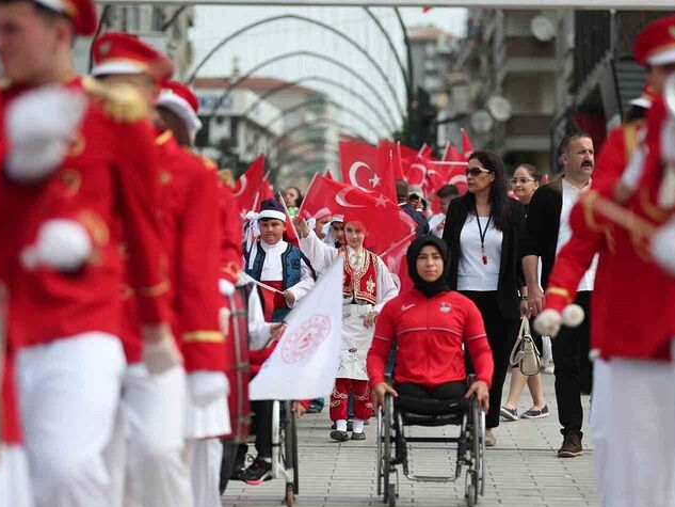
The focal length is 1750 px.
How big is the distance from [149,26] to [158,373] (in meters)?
64.4

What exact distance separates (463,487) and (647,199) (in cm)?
513

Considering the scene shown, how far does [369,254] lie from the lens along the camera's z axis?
549 inches

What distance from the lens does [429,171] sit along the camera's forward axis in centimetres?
2269

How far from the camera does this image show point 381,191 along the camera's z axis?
15.8m

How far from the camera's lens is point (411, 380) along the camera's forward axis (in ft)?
32.4

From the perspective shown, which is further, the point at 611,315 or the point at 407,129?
the point at 407,129

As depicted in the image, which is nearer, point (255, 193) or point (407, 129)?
point (255, 193)

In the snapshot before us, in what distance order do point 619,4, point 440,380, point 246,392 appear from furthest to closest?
1. point 619,4
2. point 440,380
3. point 246,392

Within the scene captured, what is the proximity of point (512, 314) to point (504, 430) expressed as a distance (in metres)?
1.70

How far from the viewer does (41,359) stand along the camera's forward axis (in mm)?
5359

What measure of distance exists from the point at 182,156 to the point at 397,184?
1101 cm

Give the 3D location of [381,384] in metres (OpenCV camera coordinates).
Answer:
(0.24, 0.72, 9.66)

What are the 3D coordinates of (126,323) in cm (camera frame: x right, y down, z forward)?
(-74, 25, 617)

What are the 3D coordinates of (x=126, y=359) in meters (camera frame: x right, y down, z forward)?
(-0.75, 0.37, 6.21)

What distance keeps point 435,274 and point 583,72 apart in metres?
42.2

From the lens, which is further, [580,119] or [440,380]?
[580,119]

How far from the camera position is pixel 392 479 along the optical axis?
10915mm

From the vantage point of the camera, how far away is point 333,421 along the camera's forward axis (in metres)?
13.6

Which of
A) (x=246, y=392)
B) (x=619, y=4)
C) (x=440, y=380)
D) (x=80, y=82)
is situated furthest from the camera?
(x=619, y=4)

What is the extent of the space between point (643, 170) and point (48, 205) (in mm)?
1979

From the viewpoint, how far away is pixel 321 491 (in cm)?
1043

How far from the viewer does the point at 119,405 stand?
639cm
